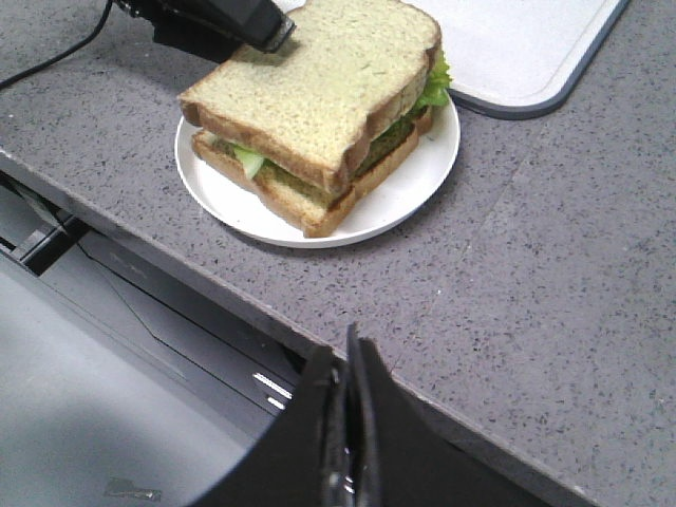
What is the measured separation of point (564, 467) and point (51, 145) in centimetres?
37.3

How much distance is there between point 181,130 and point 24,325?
112.2 centimetres

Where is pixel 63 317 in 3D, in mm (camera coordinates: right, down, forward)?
(-640, 180, 1238)

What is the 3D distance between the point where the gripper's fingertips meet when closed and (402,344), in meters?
0.16

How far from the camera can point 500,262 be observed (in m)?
0.30

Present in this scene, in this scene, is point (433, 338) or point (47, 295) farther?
point (47, 295)

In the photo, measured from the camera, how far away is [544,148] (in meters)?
0.35

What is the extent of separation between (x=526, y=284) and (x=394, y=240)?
7.8cm

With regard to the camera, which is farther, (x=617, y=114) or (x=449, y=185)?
(x=617, y=114)

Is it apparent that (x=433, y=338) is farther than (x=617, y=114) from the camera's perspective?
No

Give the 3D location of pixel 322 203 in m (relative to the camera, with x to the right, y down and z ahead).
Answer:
(-0.007, -0.022, 0.301)

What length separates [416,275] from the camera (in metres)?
0.30

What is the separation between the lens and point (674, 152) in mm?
340

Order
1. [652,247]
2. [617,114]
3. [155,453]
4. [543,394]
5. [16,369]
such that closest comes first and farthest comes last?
[543,394], [652,247], [617,114], [155,453], [16,369]

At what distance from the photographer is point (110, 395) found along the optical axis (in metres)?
1.13

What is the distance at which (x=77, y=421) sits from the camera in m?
1.10

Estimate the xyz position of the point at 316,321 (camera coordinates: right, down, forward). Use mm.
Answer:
(-10, 44, 283)

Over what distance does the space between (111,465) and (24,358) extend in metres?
0.34

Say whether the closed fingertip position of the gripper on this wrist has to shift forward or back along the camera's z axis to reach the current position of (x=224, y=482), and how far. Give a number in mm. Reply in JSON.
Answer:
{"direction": "back", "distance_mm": 50}

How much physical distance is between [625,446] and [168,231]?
0.27m

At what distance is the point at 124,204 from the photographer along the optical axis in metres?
0.34

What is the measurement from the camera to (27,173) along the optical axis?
0.37 m

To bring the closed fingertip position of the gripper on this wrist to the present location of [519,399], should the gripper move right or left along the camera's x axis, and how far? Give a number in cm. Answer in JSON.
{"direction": "right", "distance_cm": 8.6}

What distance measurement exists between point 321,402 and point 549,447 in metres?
0.20

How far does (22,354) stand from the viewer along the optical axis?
3.917 feet

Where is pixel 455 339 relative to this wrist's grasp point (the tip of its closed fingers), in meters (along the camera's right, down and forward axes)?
(0.060, 0.020, 0.157)

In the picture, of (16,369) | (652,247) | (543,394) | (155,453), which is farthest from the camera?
(16,369)
